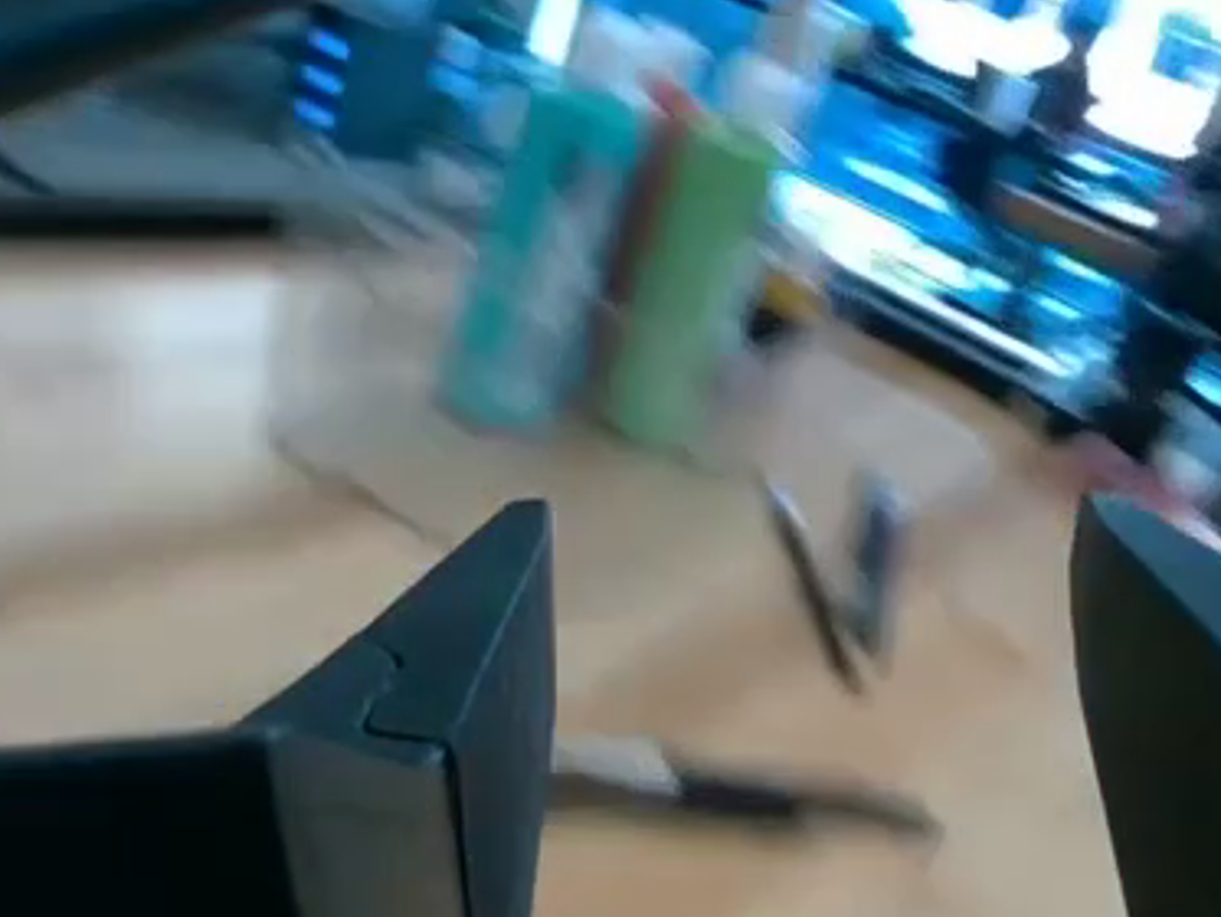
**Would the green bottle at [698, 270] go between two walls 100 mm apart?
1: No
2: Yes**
2

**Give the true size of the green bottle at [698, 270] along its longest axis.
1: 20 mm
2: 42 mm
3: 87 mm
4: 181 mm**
4

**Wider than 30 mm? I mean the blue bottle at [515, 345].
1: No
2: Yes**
2

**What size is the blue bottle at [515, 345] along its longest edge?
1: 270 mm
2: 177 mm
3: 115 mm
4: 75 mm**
2

